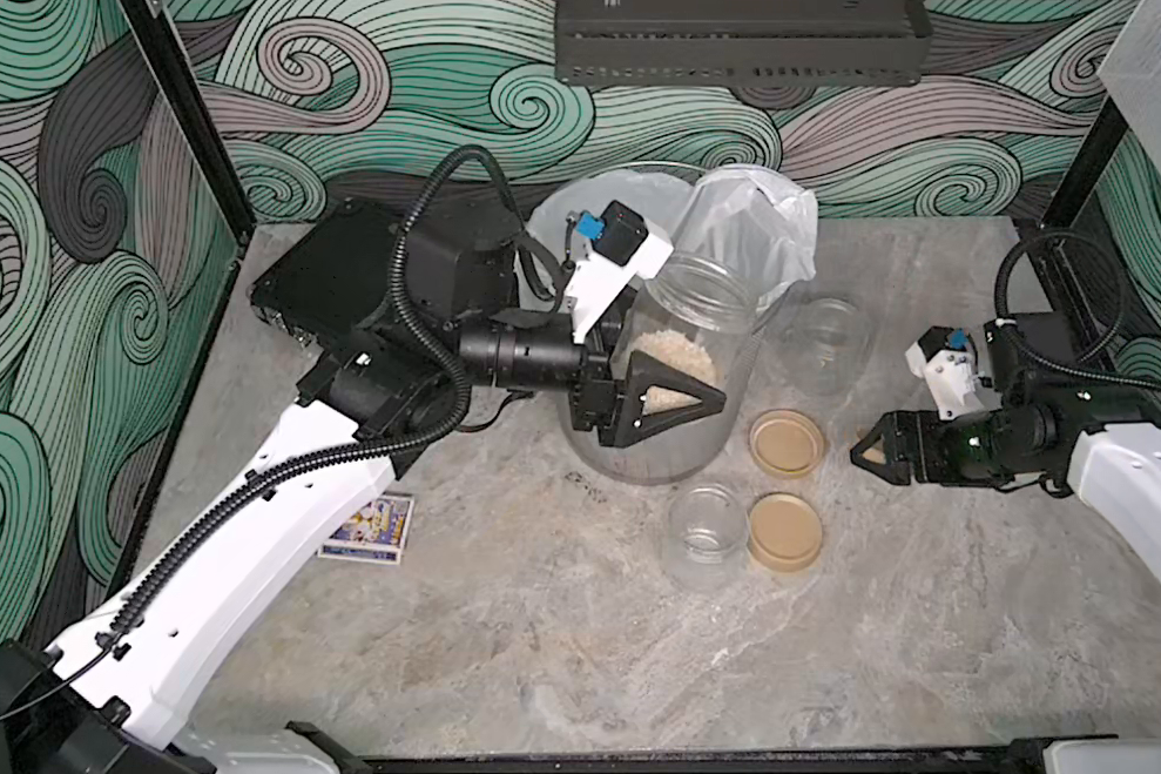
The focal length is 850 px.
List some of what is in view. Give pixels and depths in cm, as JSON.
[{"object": "clear plastic rice jar", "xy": [828, 344], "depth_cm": 99.5}]
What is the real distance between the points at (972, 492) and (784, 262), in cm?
38.3
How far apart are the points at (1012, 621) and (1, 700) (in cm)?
85.8
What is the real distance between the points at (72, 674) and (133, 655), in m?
0.026
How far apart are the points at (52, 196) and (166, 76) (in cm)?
25.3
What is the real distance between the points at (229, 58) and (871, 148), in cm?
85.4
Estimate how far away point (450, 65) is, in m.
1.089
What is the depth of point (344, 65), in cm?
108.1
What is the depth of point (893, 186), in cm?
123.3
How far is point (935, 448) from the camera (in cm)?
76.4
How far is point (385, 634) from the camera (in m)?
0.866
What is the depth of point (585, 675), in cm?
84.2
